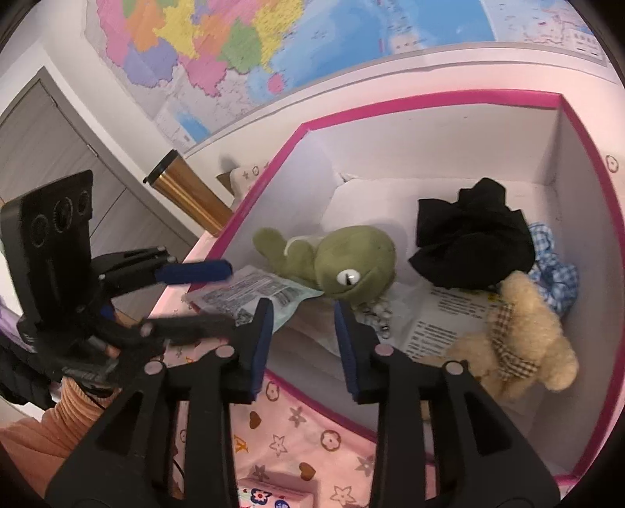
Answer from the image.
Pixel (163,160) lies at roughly 35.5 centimeters from the camera.
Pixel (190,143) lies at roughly 54.2 centimeters from the camera.
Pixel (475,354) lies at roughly 9.8 centimeters from the camera.
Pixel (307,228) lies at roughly 29.3 centimeters from the camera.
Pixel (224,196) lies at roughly 66.0 centimeters from the camera.
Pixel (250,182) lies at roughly 47.4 centimeters from the camera.
